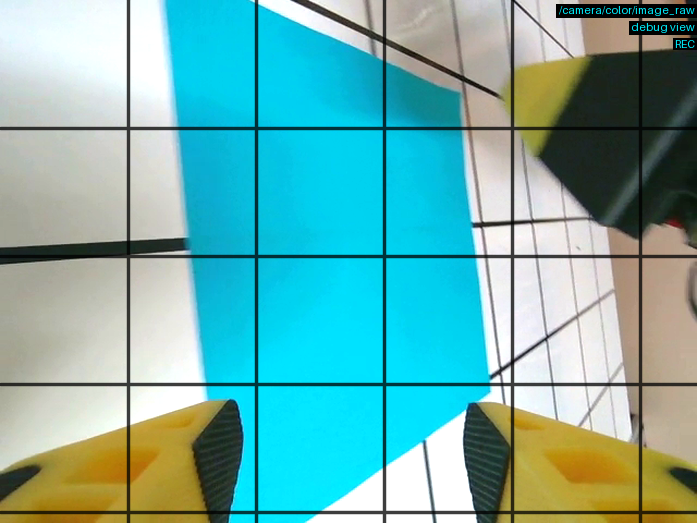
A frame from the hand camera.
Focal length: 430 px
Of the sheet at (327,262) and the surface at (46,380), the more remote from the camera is the sheet at (327,262).
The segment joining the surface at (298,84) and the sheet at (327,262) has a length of 7.4 cm.
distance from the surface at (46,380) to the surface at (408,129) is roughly 19.8 cm
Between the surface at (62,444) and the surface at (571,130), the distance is 17.8 cm.
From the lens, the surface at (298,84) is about 17.7 cm away.
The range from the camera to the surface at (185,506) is 6.5 cm.
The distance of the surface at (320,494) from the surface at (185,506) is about 11.4 cm.
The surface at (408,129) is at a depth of 23.5 cm.
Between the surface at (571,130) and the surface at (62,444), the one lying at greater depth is the surface at (571,130).
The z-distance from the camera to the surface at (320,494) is 16.6 cm.
